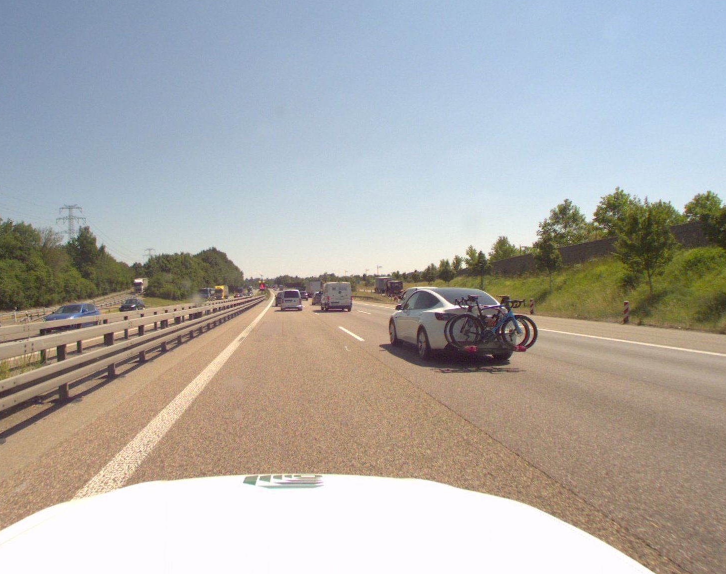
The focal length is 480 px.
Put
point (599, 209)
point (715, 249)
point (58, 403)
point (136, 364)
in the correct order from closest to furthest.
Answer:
point (58, 403) < point (136, 364) < point (715, 249) < point (599, 209)

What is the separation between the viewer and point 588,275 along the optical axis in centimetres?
4324

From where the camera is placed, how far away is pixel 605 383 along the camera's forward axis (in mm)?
8699

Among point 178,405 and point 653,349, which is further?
point 653,349

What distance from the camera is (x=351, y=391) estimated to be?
24.9ft

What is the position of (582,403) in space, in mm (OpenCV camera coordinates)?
(2782, 1525, 7041)

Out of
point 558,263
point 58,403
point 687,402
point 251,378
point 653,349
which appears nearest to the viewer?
point 58,403

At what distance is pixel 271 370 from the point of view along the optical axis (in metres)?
9.51

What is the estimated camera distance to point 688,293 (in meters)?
28.2

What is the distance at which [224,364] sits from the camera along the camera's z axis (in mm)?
10179

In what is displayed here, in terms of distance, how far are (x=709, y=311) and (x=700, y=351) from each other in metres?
13.3

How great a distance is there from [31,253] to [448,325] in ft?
271

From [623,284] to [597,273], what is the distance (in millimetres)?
7562

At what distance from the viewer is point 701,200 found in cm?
7102

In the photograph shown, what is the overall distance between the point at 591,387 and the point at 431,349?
3.15m

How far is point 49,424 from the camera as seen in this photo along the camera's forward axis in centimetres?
520

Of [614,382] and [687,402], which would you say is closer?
[687,402]

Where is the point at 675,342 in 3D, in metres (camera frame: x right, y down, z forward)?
(8.59, 1.56, 15.69)

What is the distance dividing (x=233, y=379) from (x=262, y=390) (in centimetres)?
97

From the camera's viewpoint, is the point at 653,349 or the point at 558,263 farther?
the point at 558,263

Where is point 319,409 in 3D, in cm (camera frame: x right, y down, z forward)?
(-63, 158, 633)

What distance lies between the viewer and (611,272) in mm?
39896

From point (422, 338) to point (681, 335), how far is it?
1162cm
